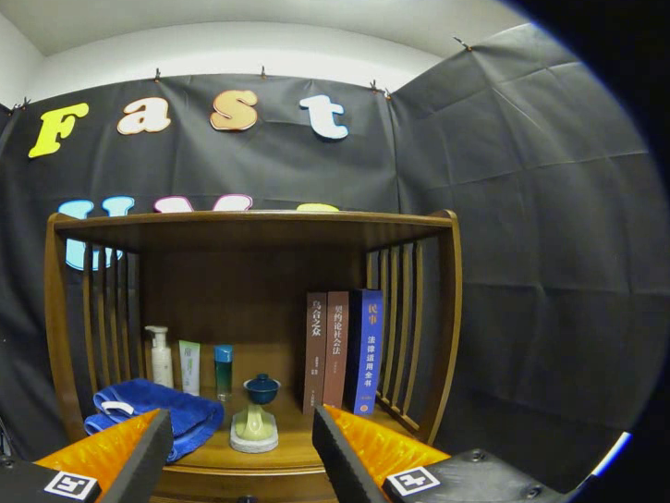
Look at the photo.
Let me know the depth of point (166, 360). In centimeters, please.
Around 49.7 centimeters.
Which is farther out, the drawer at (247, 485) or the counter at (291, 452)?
Probably the counter.
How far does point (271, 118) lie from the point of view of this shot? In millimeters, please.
Somewhere near 1227 millimeters.
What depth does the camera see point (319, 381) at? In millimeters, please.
Roughly 496 millimeters.
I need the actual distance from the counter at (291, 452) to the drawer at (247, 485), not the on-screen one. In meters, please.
About 0.094 meters, straight-line.
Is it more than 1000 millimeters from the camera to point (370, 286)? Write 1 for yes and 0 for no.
0
